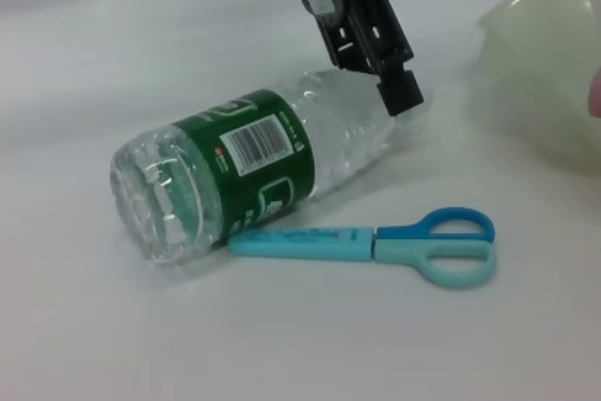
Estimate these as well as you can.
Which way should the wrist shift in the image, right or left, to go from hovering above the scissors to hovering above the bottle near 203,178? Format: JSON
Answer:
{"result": "left"}
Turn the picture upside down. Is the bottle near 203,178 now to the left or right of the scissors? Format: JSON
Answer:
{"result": "right"}
